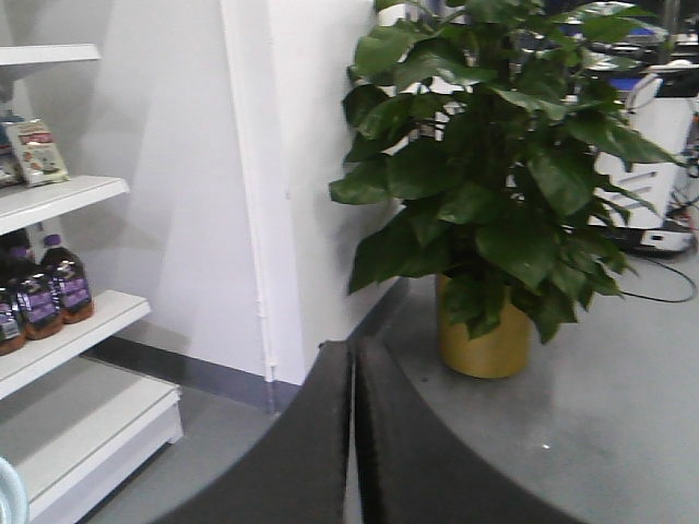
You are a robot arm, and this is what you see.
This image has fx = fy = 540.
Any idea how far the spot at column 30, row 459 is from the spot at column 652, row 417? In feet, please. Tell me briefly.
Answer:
roughly 5 ft
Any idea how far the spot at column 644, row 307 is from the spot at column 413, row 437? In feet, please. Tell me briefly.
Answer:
roughly 8 ft
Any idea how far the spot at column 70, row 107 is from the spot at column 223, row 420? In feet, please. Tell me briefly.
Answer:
roughly 3 ft
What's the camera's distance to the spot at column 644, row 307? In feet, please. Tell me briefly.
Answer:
It's about 7 ft away.
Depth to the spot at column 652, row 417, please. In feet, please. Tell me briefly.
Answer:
It's roughly 5 ft from the lens.
